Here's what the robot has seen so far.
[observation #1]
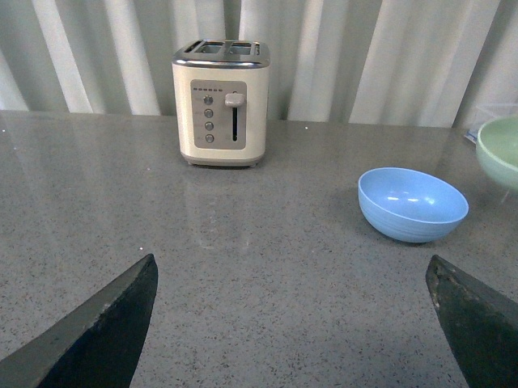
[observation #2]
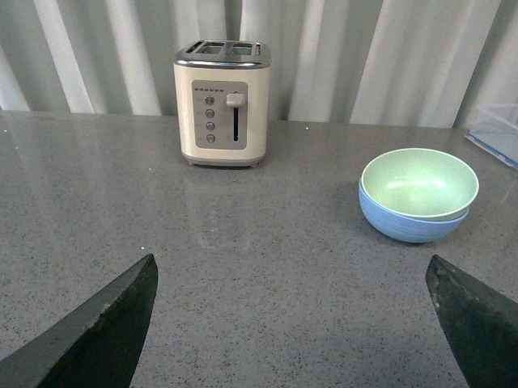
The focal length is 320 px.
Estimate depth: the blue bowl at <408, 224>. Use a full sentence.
From the lens, the blue bowl at <408, 224> is about 36.4 cm away.
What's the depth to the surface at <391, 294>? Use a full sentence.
The camera sees the surface at <391, 294> at a depth of 33.5 cm.
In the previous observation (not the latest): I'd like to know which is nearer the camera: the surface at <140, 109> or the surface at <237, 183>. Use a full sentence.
Between the surface at <140, 109> and the surface at <237, 183>, the one that comes first in depth is the surface at <237, 183>.
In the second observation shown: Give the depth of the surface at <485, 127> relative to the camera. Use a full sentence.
The surface at <485, 127> lies at roughly 69.2 cm from the camera.
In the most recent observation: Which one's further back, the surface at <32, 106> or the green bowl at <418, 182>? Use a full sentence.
Comparing the green bowl at <418, 182> and the surface at <32, 106>, the more distant object is the surface at <32, 106>.
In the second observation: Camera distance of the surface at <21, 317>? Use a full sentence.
The surface at <21, 317> appears at a camera distance of 29.7 cm.
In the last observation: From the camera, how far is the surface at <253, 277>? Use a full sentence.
Looking through the camera, the surface at <253, 277> is about 35.0 cm away.
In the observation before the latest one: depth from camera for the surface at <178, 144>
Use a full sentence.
The camera sees the surface at <178, 144> at a depth of 65.3 cm.
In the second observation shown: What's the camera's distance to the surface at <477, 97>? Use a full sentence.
The surface at <477, 97> is at a depth of 77.2 cm.
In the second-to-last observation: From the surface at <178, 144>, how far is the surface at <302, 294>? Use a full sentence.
From the surface at <178, 144> to the surface at <302, 294> it is 43.6 cm.
